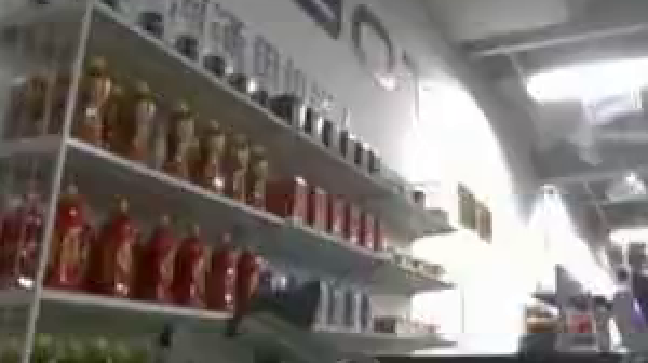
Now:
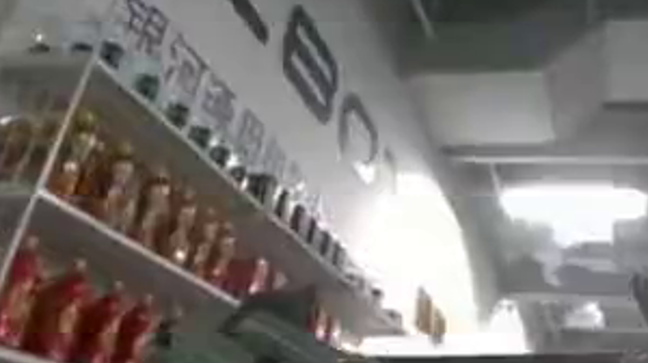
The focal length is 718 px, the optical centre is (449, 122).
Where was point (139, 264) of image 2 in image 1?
[180, 197]
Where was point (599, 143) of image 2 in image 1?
[616, 14]
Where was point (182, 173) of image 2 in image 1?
[204, 104]
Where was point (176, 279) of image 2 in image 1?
[219, 207]
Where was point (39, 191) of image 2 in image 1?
[68, 140]
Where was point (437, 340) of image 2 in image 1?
[485, 234]
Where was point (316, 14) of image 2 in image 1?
out of view
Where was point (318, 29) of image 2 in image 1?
out of view
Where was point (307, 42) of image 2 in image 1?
out of view
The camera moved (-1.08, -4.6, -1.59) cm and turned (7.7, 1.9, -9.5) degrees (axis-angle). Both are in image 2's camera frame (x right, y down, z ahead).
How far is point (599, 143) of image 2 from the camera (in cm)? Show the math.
In image 1: (616, 14)
Lens distortion: small
With the camera's turn undone = (616, 14) rotated by (-7.7, -1.9, 9.5) degrees = (597, 138)
Parallax in y = 138 − 143 = -5 px, too small to triangulate
Estimated depth ≈ 566.4 cm
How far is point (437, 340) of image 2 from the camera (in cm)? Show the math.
In image 1: (485, 234)
Lens distortion: small
With the camera's turn undone = (485, 234) rotated by (-7.7, -1.9, 9.5) degrees = (434, 338)
Parallax in x = 434 − 437 = -3 px, too small to triangulate
Estimated depth ≈ 560.7 cm
